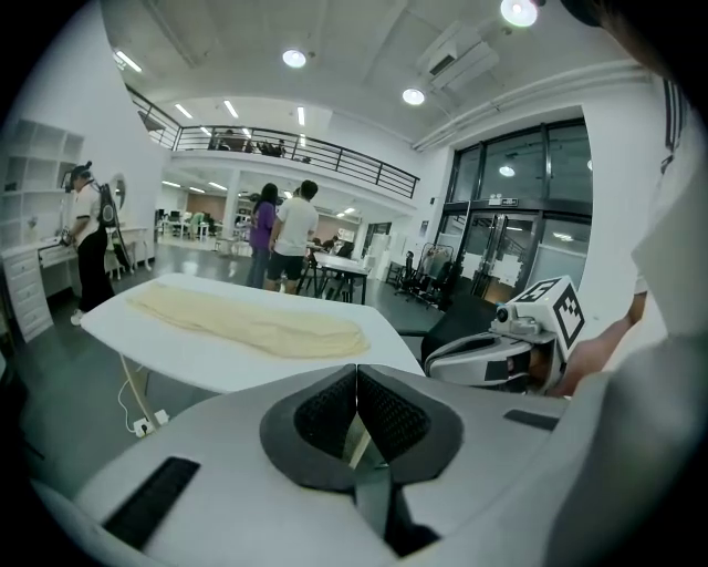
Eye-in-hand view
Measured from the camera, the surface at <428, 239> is 445.0 cm away.
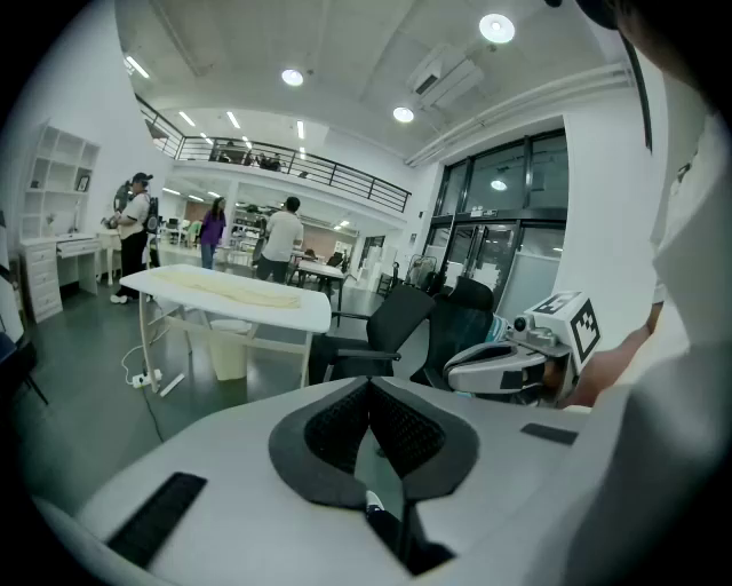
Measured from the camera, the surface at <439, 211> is 475.3 cm away.
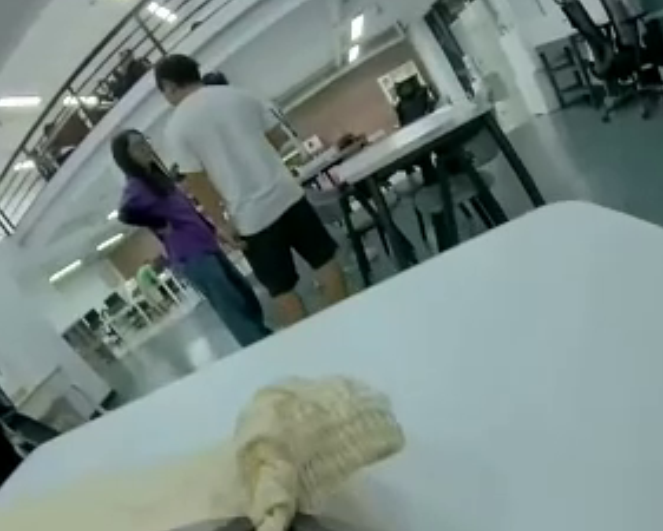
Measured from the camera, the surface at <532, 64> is 381.9 cm away.
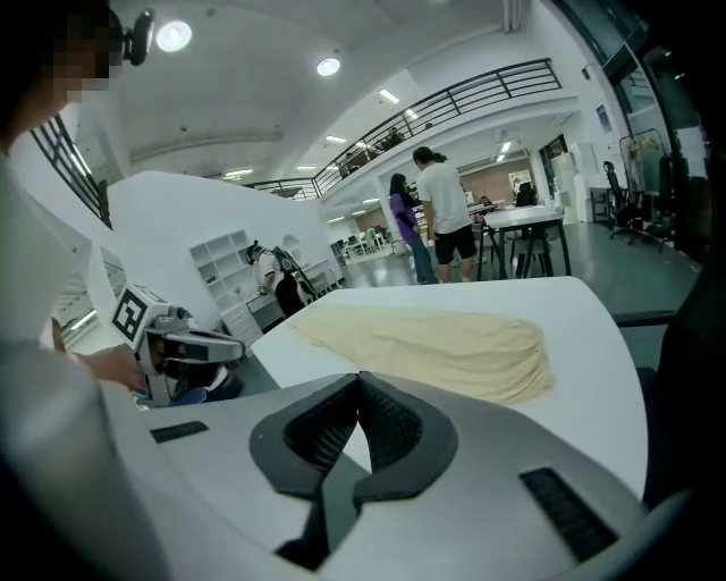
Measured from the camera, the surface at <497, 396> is 19.9 cm away.
